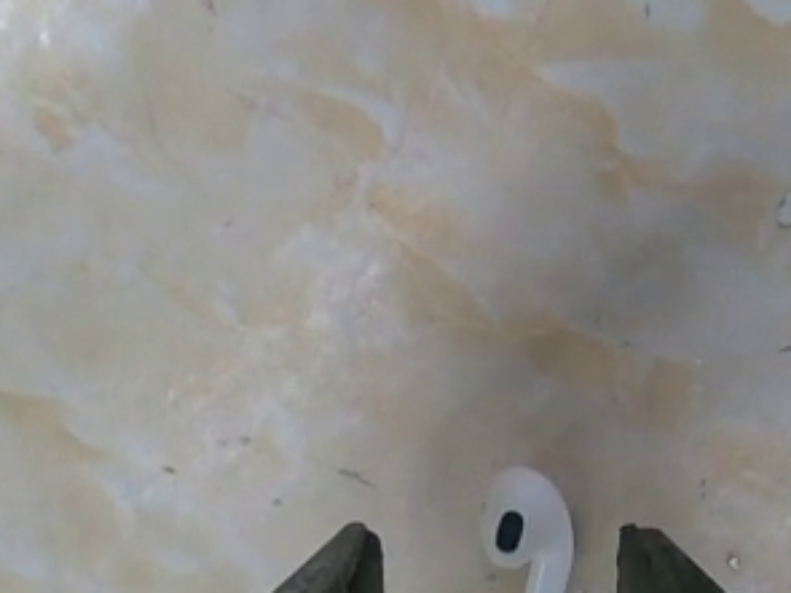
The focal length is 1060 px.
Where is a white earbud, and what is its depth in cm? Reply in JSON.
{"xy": [524, 521], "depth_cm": 17.1}
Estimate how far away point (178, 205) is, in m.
0.163
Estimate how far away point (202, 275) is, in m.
0.165
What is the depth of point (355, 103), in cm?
15.9
